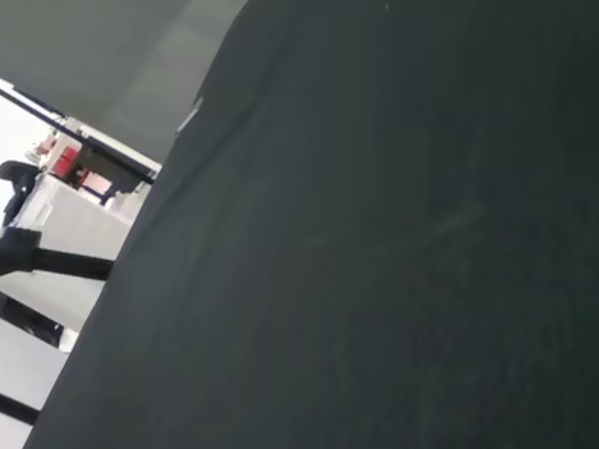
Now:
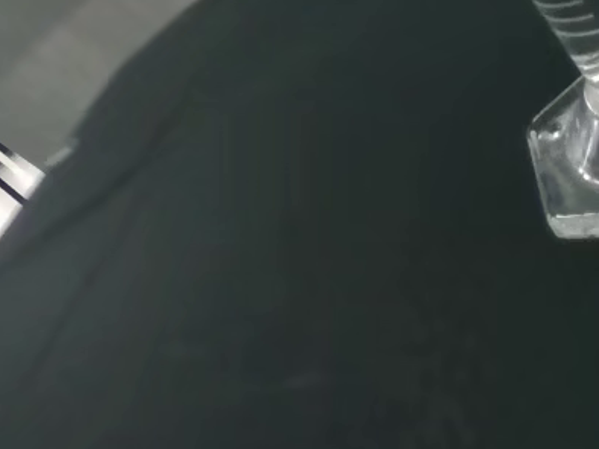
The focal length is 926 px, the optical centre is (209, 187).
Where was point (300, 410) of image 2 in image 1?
[451, 255]
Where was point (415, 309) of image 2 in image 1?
[569, 111]
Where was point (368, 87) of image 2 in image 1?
out of view
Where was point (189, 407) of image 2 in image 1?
[334, 291]
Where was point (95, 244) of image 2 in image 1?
[227, 179]
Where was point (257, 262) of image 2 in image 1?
[387, 134]
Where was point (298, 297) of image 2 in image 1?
[435, 149]
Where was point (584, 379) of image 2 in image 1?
out of view
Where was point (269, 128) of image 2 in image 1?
[384, 8]
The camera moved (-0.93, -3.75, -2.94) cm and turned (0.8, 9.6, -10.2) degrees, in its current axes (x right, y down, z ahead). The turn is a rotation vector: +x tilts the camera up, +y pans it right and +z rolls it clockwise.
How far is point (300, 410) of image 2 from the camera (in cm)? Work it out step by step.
Match in image 1: (451, 255)
Lens distortion: small
With the camera's turn undone = (451, 255) rotated by (-0.8, -9.6, 10.2) degrees = (275, 293)
Parallax in y = 293 − 410 = -117 px
Pixels from centre = 293 − 187 = 106 px
Depth = (focal length × move down − pixels from centre × move ahead) ÷ parallax = (926 × (-3.75) − 106 × (-2.94)) ÷ (-117) = (-3472.5 − (-311.64)) ÷ (-117) = -3160.86 ÷ (-117) = 27.0 cm
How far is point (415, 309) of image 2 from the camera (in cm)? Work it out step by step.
Match in image 1: (569, 111)
Lens distortion: small
With the camera's turn undone = (569, 111) rotated by (-0.8, -9.6, 10.2) degrees = (407, 176)
Parallax in y = 176 − 309 = -133 px
Pixels from centre = 176 − 187 = -11 px
Depth = (focal length × move down − pixels from centre × move ahead) ÷ parallax = (926 × (-3.75) − (-11) × (-2.94)) ÷ (-133) = (-3472.5 − 32.34) ÷ (-133) = -3504.84 ÷ (-133) = 26.4 cm
